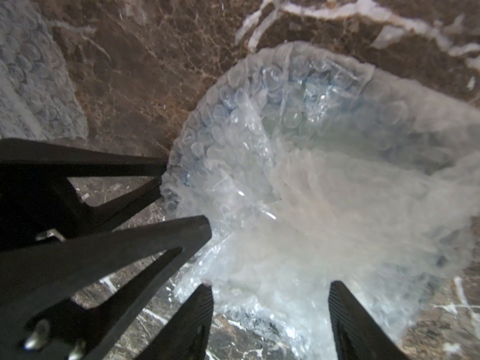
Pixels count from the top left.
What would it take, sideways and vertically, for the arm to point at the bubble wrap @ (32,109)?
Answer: Left 18.5 centimetres, up 6.3 centimetres.
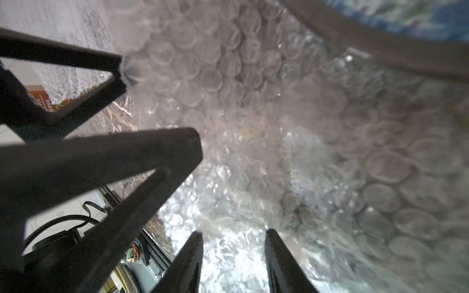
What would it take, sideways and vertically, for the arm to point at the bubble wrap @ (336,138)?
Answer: Right 4.3 centimetres, up 5.9 centimetres.
